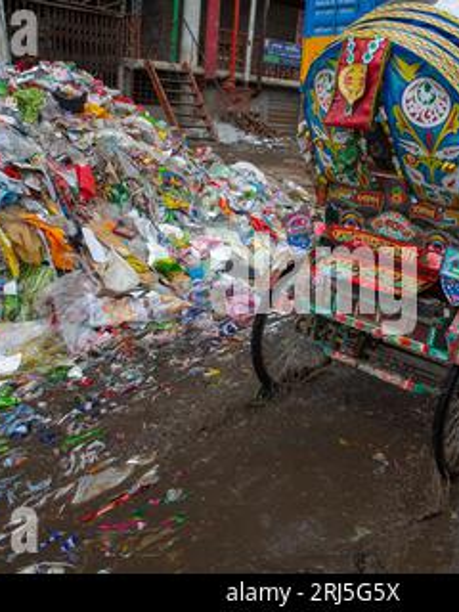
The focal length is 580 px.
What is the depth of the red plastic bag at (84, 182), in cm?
574.6
